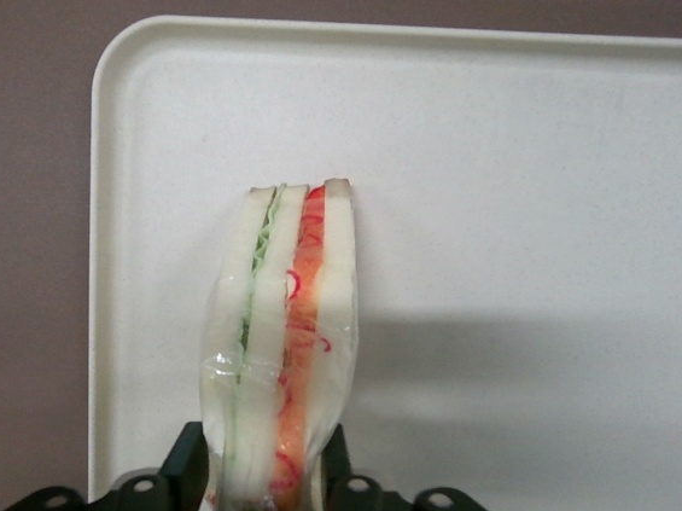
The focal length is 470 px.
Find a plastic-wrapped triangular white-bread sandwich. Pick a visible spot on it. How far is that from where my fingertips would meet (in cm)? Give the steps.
Where the fingertips would meet: pixel (265, 446), depth: about 16.3 cm
Plastic-wrapped triangular white-bread sandwich: pixel (281, 337), depth: about 14.9 cm
Forward = object depth - fingertip depth = 14.9 - 16.3 = -1.4 cm
Right of the fingertips: about 0.6 cm
Down from the fingertips: about -3.9 cm
Straight-line distance = sqrt(forward^2 + right^2 + down^2) = sqrt((-1.4)^2 + 0.6^2 + (-3.9)^2) = 4.2 cm
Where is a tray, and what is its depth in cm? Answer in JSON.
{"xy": [512, 163], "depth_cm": 20.9}
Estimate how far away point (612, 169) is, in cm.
20.8
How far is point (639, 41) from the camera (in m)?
0.198
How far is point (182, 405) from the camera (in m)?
0.228
